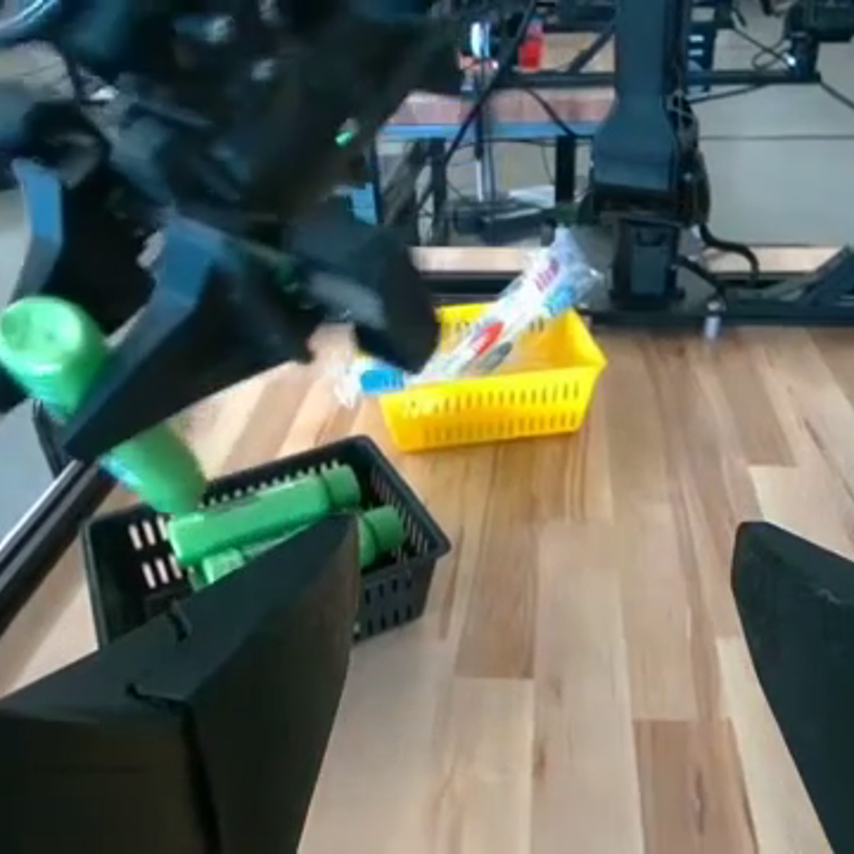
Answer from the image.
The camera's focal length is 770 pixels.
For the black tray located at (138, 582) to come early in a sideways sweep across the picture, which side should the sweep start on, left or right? left
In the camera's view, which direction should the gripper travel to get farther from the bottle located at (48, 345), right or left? right
